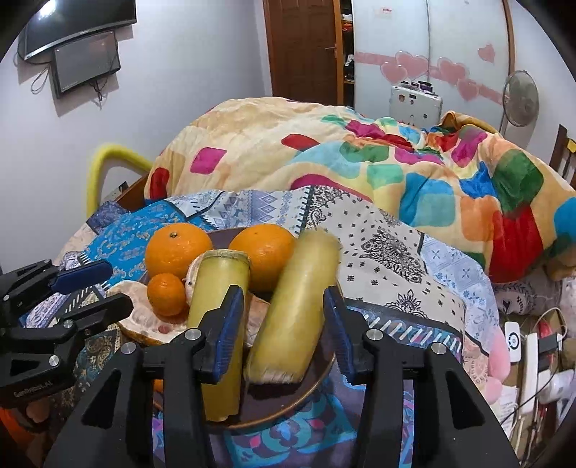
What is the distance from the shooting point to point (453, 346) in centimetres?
13.1

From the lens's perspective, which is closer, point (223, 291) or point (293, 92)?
point (223, 291)

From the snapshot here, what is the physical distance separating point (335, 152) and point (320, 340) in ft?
1.328

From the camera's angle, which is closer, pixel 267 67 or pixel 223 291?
pixel 223 291

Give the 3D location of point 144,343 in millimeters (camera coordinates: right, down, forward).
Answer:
(-108, 83, 138)

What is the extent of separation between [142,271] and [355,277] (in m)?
0.237

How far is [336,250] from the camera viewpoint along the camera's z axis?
0.160m

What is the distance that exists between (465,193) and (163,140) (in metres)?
1.634

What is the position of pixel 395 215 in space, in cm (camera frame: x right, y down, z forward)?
(20.2, -4.1, 35.5)

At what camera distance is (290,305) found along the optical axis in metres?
0.128

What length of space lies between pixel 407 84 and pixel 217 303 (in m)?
1.738

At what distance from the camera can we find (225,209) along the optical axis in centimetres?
41.9

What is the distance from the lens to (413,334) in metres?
0.148

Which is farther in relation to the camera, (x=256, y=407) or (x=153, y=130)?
(x=153, y=130)

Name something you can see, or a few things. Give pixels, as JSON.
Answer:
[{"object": "power strip", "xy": [533, 364]}]

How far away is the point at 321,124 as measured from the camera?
62.0cm

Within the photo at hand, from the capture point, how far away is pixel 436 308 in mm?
157

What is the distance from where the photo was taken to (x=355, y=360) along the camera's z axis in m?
0.066
